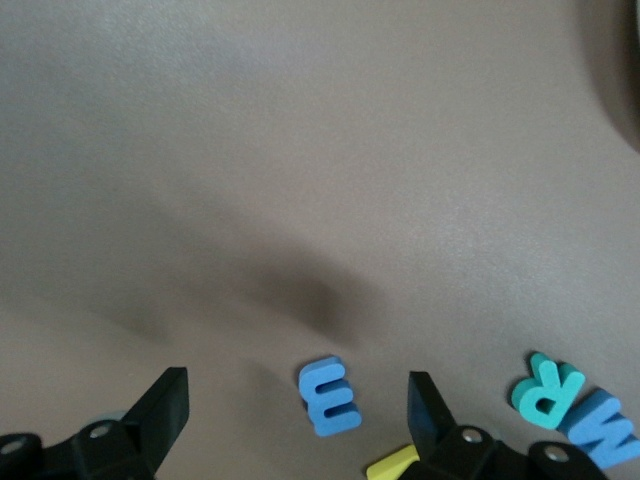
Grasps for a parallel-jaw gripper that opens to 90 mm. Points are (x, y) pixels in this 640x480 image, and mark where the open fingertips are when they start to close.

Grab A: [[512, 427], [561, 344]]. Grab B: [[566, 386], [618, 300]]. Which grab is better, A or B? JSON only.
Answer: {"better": "A", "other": "finger_hits_object"}

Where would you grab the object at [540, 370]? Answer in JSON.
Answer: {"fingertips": [[491, 439], [606, 340]]}

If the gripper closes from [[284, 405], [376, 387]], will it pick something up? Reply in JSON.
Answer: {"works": true}

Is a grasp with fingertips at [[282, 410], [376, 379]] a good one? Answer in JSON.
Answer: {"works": true}

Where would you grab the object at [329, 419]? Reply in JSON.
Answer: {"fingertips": [[285, 407], [373, 382]]}

